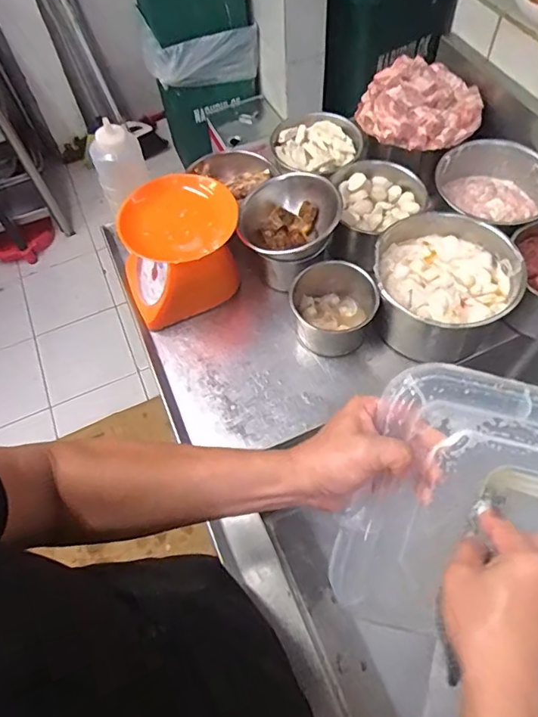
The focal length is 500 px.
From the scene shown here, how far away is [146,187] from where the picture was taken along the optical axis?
0.646 meters

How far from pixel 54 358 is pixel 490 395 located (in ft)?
4.625

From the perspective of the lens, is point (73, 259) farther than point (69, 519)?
Yes

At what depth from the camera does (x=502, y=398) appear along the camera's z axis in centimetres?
40.5

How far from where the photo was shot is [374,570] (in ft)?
1.431

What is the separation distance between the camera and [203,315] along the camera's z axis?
2.437 feet

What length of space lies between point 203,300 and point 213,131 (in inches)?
44.77

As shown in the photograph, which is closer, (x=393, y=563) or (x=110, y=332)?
(x=393, y=563)

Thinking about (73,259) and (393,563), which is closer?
(393,563)

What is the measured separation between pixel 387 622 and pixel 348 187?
574 millimetres

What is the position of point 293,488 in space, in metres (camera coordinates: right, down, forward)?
(0.020, 0.105, 0.413)

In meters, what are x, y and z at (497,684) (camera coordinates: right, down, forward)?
(0.139, 0.198, 0.321)

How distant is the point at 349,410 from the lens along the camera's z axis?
425mm

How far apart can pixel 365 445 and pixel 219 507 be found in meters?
0.128

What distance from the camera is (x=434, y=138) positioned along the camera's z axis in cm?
72.2

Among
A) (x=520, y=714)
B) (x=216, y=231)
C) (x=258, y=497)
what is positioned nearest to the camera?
(x=520, y=714)

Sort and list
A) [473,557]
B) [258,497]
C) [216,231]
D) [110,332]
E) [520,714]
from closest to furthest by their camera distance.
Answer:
[520,714], [473,557], [258,497], [216,231], [110,332]

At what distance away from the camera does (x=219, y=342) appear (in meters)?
0.733

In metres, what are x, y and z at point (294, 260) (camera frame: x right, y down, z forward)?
(0.036, -0.136, 0.687)

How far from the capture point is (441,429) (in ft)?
1.352

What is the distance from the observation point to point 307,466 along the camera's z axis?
1.341 feet

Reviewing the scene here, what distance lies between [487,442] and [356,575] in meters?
0.157

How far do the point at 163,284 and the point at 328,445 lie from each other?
40.7 cm
